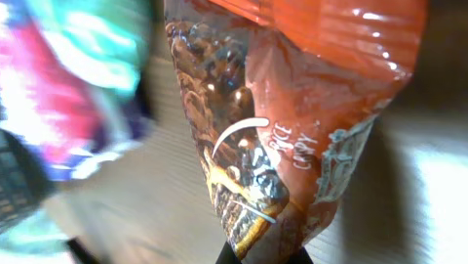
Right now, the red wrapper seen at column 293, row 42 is 0.06 meters from the gripper tips.
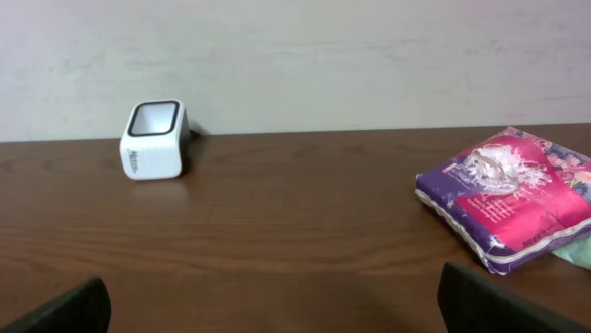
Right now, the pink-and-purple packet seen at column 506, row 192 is 0.30 meters from the gripper tips.
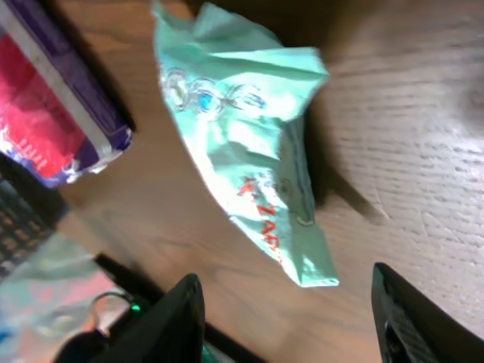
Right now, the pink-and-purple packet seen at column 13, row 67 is 0.20 meters from the gripper tips.
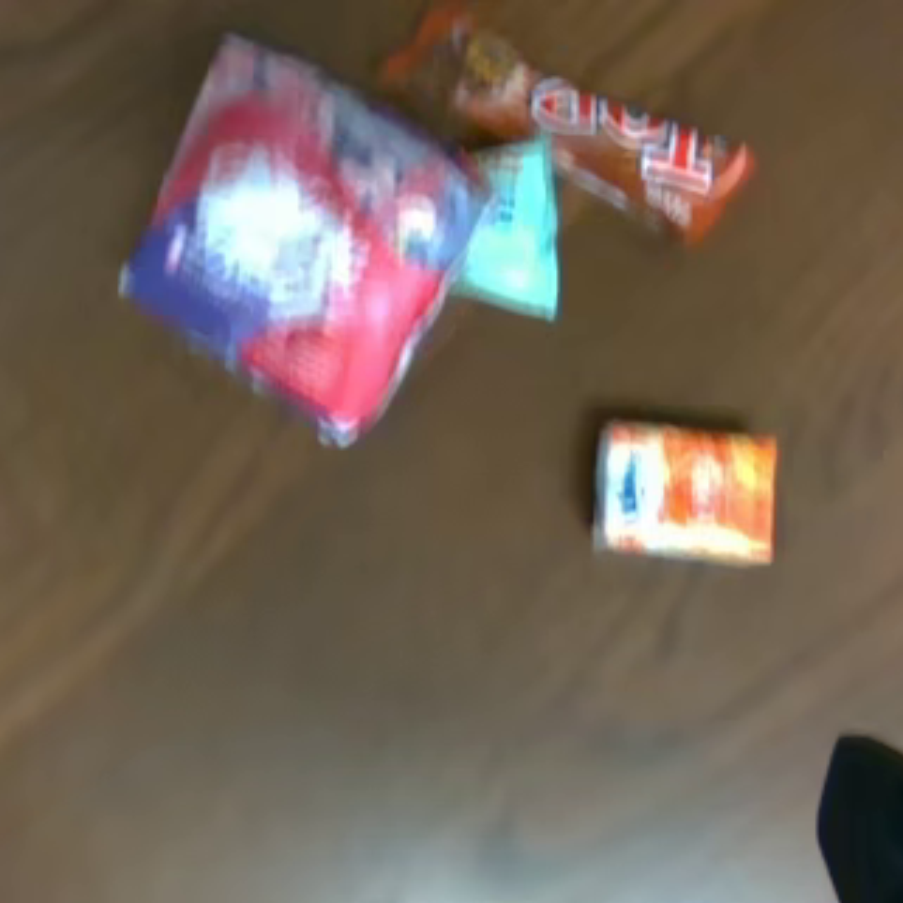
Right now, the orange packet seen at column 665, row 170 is 0.40 meters from the gripper tips.
